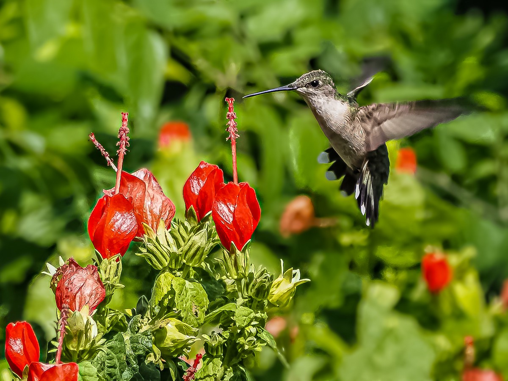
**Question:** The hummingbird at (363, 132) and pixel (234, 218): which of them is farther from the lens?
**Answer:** I'd go with the hummingbird at (363, 132).

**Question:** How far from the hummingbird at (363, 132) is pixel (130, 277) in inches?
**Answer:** Around 4 in.

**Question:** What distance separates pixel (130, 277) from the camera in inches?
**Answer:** 11 in, roughly.

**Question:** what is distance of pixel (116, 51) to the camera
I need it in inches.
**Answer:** About 17 in from the camera.

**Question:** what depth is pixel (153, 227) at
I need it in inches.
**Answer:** Roughly 10 in from the viewpoint.

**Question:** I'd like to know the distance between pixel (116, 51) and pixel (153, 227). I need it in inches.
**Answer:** I'd say 7 in.

